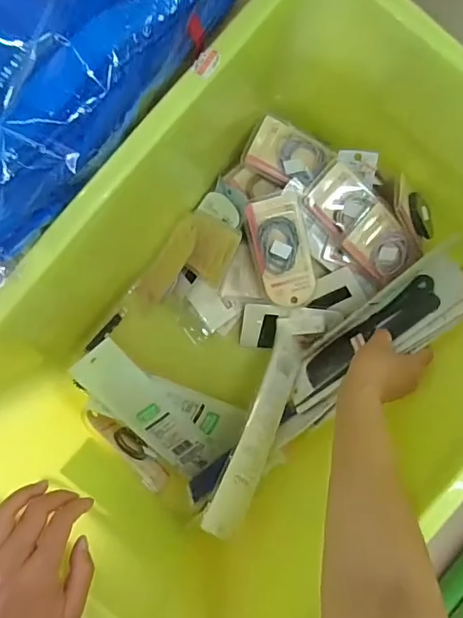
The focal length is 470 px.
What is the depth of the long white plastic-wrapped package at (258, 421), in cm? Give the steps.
Edges: (293, 326), (213, 534)
Real size ≈ 27.4 cm
Size in the image = sqrt((293 - 213)^2 + (534 - 326)^2) = 223 px
Distance = focal length * real size / size in the image = 470 * 27.4 / 223 = 57.7 cm
